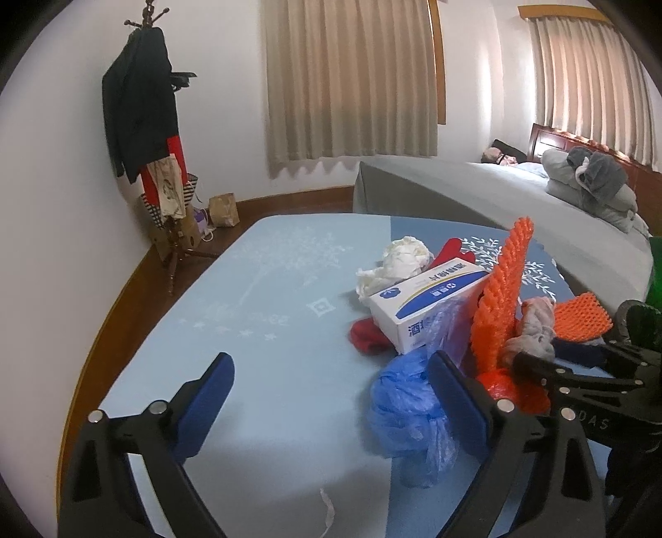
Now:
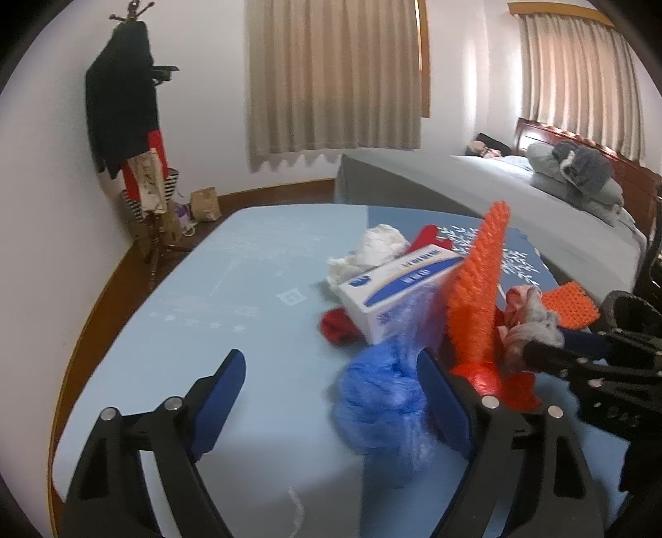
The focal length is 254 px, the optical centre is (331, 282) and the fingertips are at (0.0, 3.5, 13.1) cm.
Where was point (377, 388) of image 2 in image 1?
[407, 395]
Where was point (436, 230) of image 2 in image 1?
[460, 243]
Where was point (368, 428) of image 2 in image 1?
[398, 432]
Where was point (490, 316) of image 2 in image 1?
[510, 328]
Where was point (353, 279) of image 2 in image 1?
[383, 291]
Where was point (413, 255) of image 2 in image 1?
[439, 269]
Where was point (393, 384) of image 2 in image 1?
[422, 391]
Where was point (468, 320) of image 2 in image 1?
[491, 332]
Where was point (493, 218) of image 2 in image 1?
[517, 235]
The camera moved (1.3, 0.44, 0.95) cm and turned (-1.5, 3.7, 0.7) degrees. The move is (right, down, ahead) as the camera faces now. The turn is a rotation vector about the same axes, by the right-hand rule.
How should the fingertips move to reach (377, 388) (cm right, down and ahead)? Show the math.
In image 1: (407, 395)
Lens distortion: too large to triangulate
Estimated depth ≈ 14.5 cm
Right of the camera ≈ 2.8 cm
Down from the camera ≈ 6.5 cm
Offset = (right, down, depth) − fingertips = (2.8, 6.5, 14.5) − (0.0, 3.5, 13.1) = (2.8, 3.0, 1.4) cm
Between the fingers? no
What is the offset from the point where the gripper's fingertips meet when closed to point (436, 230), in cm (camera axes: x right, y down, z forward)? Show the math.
In image 1: (460, 243)
Lens distortion: too large to triangulate
Estimated depth ≈ 26.4 cm
Right of the camera ≈ 11.9 cm
Down from the camera ≈ -5.9 cm
Offset = (right, down, depth) − fingertips = (11.9, -5.9, 26.4) − (0.0, 3.5, 13.1) = (11.9, -9.4, 13.3) cm
Between the fingers? no
